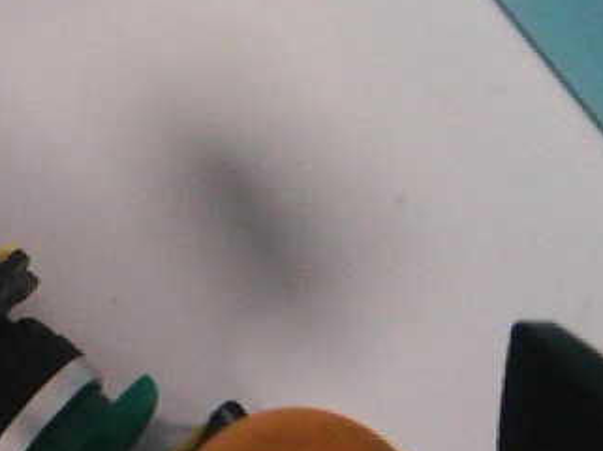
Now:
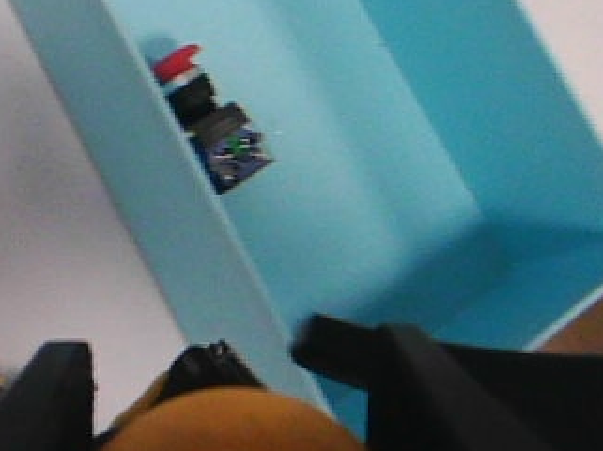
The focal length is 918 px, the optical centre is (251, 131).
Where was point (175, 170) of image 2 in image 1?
out of view
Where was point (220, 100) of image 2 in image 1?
out of view
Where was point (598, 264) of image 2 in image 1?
out of view
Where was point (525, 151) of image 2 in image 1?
out of view
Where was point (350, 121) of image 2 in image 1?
out of view
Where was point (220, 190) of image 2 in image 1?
out of view
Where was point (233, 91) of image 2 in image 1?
out of view
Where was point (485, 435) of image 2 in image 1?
on the gripper
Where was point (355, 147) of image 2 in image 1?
out of view
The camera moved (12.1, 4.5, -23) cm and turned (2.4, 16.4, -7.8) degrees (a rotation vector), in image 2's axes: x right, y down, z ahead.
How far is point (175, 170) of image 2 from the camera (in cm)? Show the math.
Same point in image 1: out of view, so can't triangulate
Depth by eye: about 40.9 cm
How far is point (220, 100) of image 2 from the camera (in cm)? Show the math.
Same point in image 1: out of view, so can't triangulate
Depth by eye: about 53.2 cm
